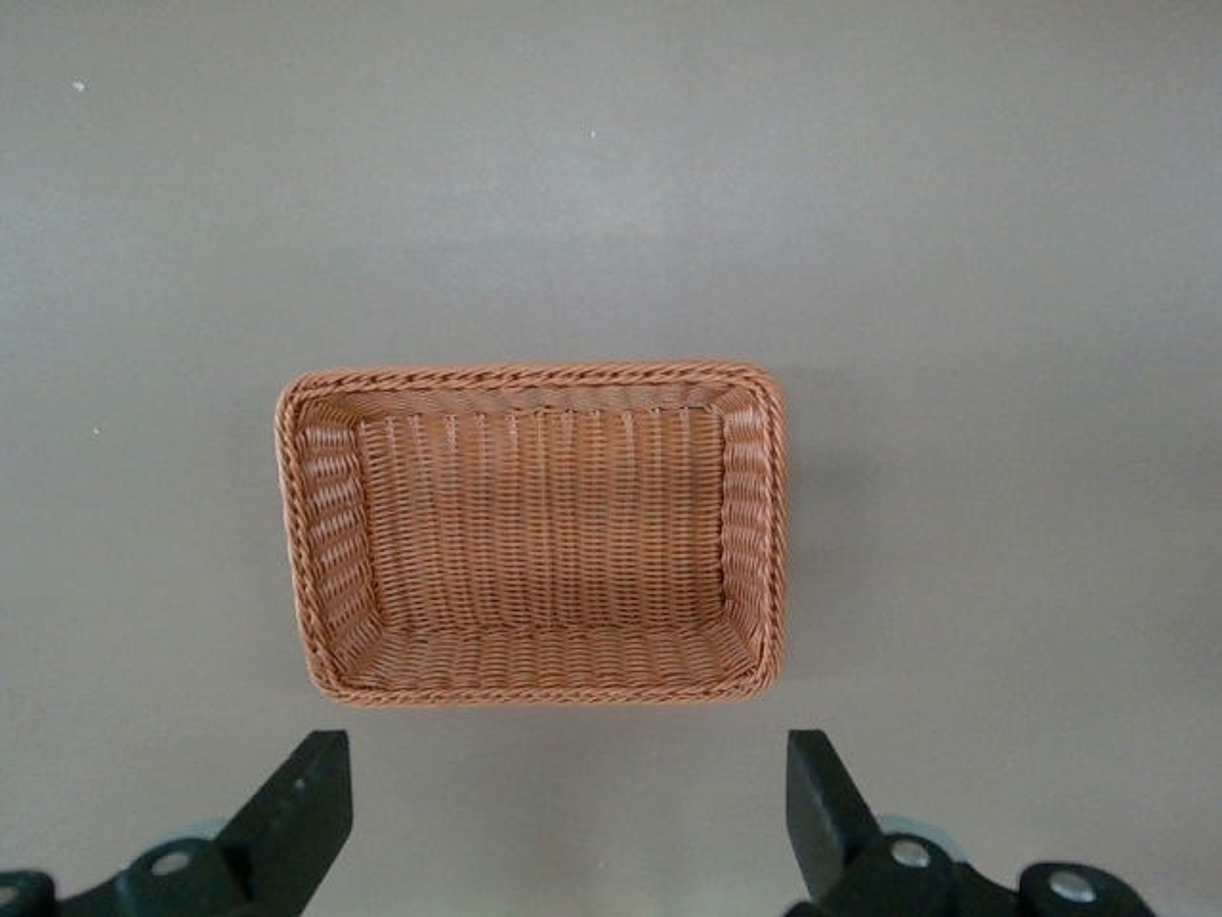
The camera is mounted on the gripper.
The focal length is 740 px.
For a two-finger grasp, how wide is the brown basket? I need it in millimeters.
234
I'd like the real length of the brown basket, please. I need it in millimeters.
335
